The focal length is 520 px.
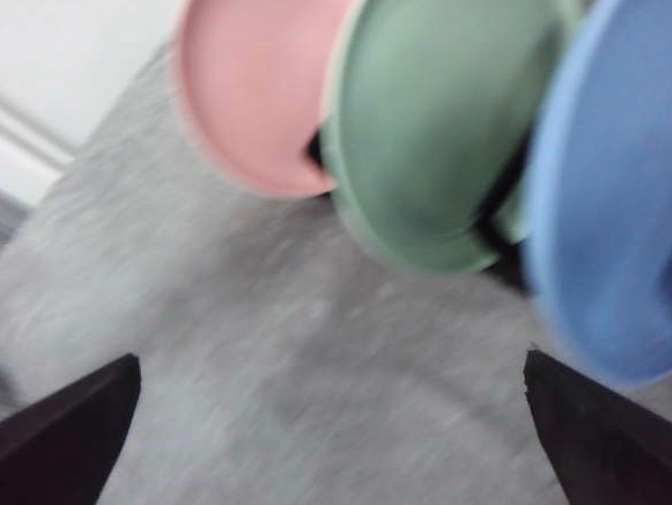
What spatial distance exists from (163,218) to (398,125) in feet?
1.244

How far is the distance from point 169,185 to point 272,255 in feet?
0.704

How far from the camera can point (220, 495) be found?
0.397 metres

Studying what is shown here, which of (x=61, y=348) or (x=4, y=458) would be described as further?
(x=61, y=348)

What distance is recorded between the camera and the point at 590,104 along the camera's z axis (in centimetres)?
20.9

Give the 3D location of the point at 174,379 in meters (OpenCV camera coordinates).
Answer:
(-0.149, 0.116, 0.481)

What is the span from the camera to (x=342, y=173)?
279 mm

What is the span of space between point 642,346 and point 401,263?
128 millimetres

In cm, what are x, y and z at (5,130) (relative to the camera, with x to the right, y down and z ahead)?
(-82.1, -30.3, 129.0)

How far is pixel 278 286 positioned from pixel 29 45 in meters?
1.175

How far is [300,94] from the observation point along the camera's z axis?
0.446 m

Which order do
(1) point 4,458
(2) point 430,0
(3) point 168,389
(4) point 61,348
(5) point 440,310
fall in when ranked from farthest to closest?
1. (4) point 61,348
2. (3) point 168,389
3. (5) point 440,310
4. (2) point 430,0
5. (1) point 4,458

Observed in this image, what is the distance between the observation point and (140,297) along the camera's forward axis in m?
0.560

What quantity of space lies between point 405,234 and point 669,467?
0.785 ft

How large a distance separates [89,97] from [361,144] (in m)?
1.337

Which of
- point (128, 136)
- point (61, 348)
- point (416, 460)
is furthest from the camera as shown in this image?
point (128, 136)

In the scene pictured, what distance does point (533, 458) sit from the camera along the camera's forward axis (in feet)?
0.995

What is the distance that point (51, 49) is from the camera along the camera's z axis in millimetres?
1287

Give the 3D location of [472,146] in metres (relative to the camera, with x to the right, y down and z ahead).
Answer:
(0.088, -0.069, 0.338)

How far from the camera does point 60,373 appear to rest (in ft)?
1.877

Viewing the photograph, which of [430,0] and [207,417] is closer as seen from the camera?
[430,0]

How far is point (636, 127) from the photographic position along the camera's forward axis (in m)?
0.234

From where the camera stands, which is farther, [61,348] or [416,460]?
[61,348]
